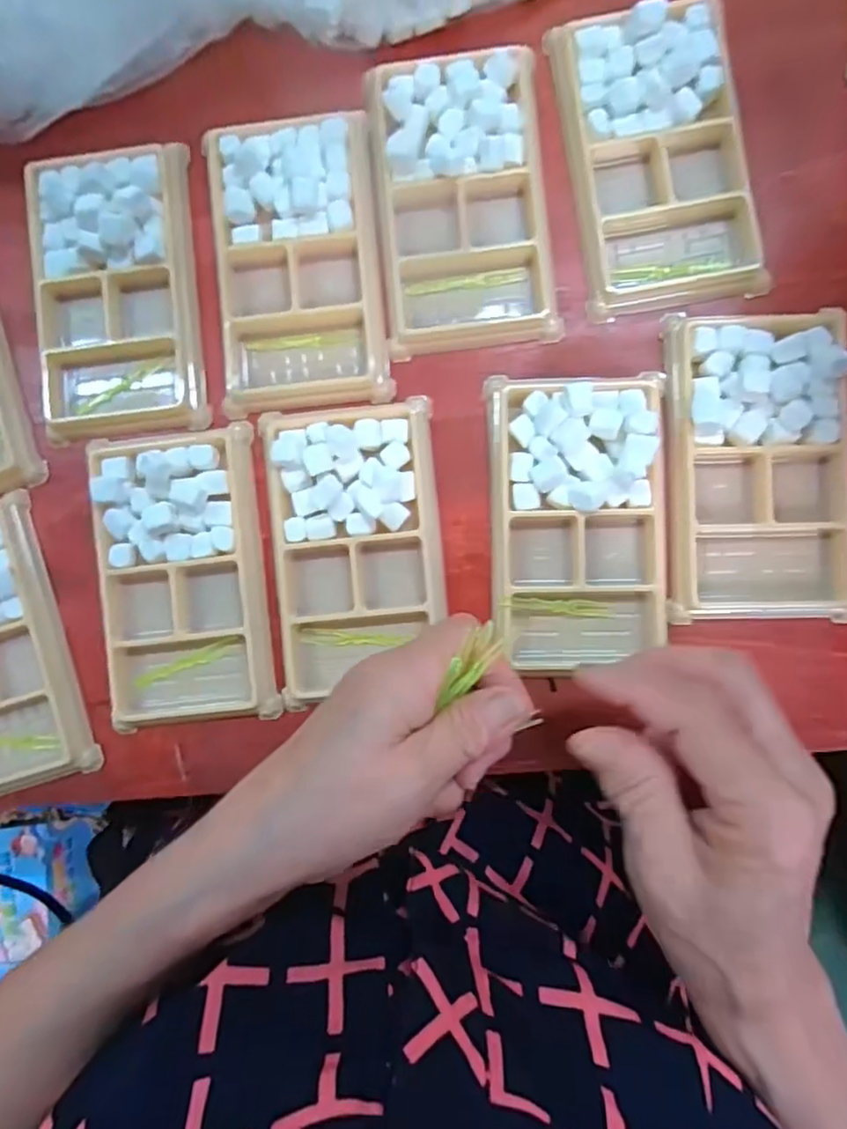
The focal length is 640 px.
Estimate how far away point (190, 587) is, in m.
0.287
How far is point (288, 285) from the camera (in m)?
0.289
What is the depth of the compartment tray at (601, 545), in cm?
28.6
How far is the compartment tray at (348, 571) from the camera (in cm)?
29.1
